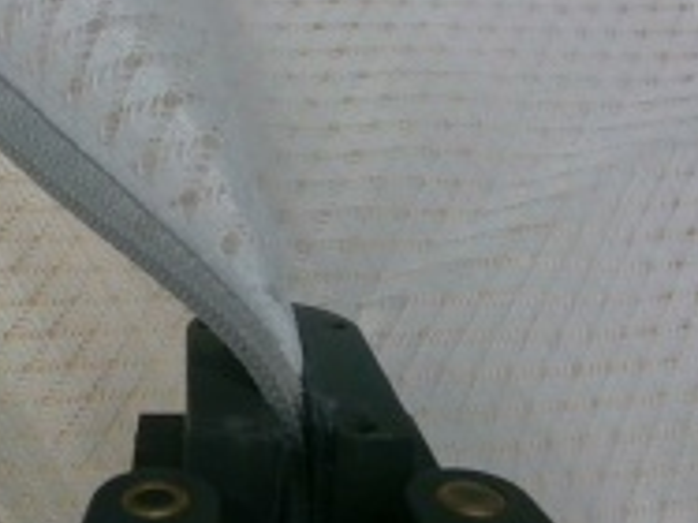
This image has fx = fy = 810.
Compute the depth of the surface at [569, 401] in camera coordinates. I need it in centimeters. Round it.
17 centimeters
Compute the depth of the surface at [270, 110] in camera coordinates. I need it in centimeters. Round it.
17 centimeters
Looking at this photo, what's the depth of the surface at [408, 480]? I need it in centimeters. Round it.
8 centimeters
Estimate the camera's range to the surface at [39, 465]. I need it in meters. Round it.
0.13 meters
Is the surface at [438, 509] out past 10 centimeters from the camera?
no
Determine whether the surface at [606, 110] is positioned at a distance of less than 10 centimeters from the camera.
no
